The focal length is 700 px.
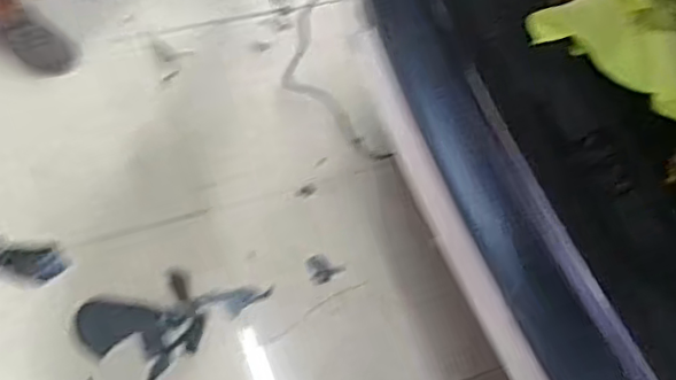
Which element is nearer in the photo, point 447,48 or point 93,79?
point 447,48

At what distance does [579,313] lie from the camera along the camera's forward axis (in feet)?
2.679

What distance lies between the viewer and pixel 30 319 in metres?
1.528

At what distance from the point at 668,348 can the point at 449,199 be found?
36.5cm

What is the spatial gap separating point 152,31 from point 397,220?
86.2 centimetres

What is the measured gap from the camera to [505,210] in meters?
0.927

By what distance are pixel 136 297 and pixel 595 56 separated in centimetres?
107.0

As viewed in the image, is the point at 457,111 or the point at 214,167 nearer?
the point at 457,111

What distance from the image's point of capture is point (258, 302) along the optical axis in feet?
5.110

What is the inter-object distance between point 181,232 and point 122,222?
0.471 ft

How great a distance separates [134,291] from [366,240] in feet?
1.741

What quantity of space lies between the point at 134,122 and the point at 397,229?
29.31 inches

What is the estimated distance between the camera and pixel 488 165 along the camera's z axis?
95.2 centimetres

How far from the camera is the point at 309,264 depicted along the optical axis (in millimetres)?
1631

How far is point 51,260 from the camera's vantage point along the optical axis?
5.331 feet

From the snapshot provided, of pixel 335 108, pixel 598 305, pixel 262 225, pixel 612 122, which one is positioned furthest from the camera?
pixel 335 108

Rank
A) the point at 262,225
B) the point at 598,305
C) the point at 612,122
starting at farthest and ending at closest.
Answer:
the point at 262,225
the point at 612,122
the point at 598,305

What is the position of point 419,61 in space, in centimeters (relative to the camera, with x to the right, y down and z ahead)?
(13.0, -19.0, 108.3)

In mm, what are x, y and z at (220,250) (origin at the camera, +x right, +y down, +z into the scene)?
(-258, 148, 1678)

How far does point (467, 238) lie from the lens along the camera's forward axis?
964 millimetres

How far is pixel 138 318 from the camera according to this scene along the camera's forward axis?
1.535 metres

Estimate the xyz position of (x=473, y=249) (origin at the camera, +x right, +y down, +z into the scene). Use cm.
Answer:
(19.2, 8.4, 95.5)
